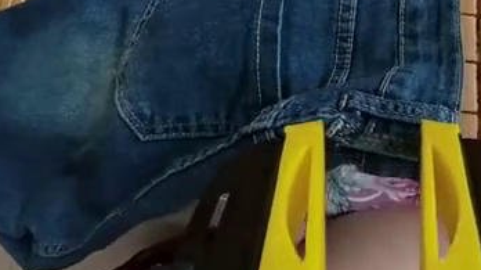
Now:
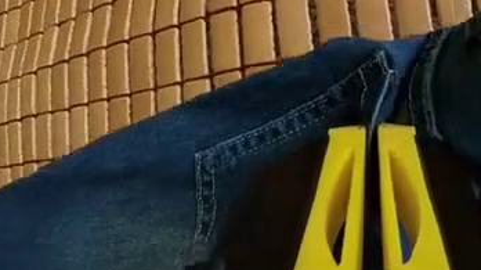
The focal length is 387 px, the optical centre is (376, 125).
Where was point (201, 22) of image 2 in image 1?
out of view
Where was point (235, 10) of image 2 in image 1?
out of view
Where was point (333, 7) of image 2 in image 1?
out of view
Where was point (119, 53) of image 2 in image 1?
out of view
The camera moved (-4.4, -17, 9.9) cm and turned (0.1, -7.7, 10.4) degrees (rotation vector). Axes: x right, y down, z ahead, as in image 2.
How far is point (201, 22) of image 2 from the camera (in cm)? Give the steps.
In image 1: out of view, so can't triangulate
Estimated depth: about 25.2 cm
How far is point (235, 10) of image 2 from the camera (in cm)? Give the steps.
In image 1: out of view, so can't triangulate
Estimated depth: about 25.1 cm
